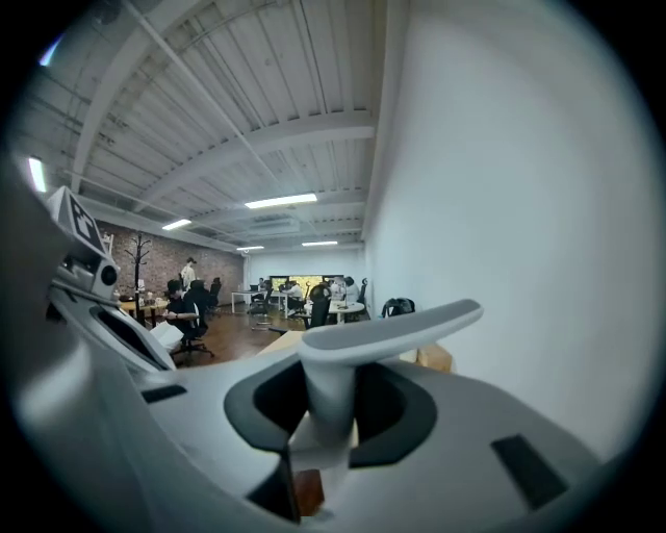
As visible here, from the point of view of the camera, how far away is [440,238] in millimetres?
692

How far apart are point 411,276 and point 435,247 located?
0.424 metres

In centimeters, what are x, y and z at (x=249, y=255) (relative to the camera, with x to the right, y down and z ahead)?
(-281.9, -27.7, 498.2)

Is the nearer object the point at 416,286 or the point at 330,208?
the point at 416,286

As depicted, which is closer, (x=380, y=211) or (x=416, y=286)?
(x=416, y=286)

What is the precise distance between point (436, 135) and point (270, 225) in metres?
4.351

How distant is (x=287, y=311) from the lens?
4.442 metres

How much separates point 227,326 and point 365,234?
428.6 centimetres

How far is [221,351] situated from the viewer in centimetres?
207.7

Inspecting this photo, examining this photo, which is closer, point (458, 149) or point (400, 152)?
point (458, 149)

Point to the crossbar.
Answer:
[391, 323]

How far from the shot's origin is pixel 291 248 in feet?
15.387

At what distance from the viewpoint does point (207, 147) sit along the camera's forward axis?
1.571 metres

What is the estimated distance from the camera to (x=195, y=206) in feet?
9.995

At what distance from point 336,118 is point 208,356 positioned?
11.875 ft

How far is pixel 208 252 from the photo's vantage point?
4.360 meters

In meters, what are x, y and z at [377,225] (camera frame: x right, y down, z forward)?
(0.768, -0.646, 2.537)

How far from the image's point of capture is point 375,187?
2314 mm
